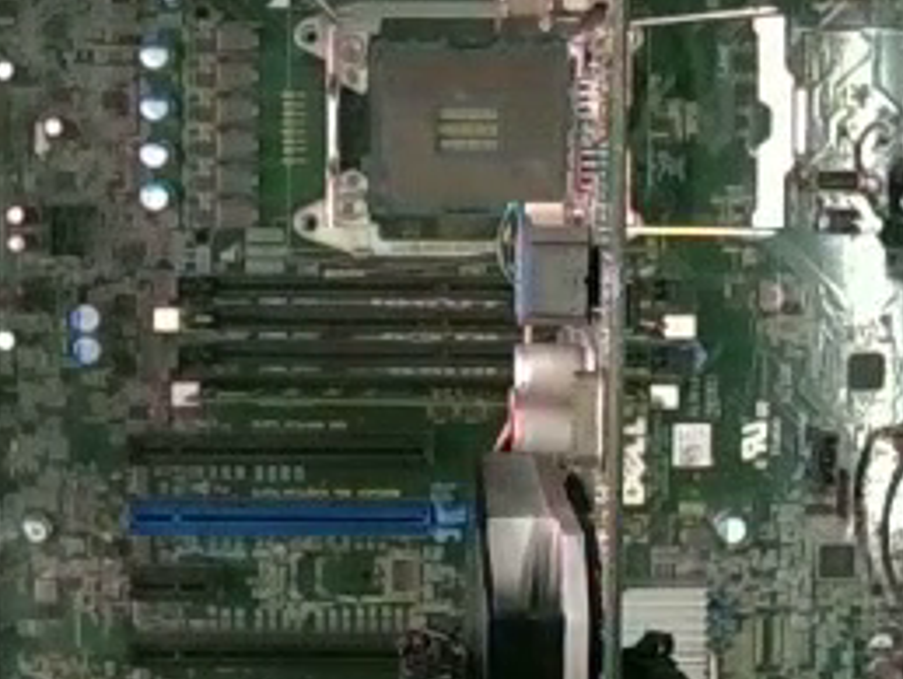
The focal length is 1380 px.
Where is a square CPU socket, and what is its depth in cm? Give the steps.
Location: (463, 117)
Opposite edges: (465, 210), (469, 45)
Span in the image = √((469 - 465)² + (210 - 45)²) = 165 px
Real span ≈ 4.9 cm
Depth = focal length × real span / span in the image = 1380 × 4.9 / 165 = 41.0 cm
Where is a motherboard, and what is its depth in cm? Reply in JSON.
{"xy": [267, 169], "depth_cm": 41.1}
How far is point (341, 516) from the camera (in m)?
0.410
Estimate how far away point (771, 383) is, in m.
0.417
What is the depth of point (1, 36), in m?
0.409
